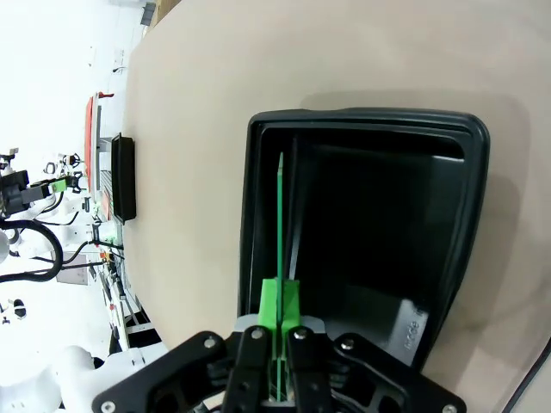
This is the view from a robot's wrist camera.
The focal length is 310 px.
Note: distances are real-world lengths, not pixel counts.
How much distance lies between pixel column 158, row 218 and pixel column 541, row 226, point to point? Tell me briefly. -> Around 47.0 cm.
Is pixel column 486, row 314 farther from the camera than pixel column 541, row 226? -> yes
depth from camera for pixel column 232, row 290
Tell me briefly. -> Its depth is about 28.9 cm.
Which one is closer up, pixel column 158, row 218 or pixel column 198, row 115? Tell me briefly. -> I'd say pixel column 198, row 115.
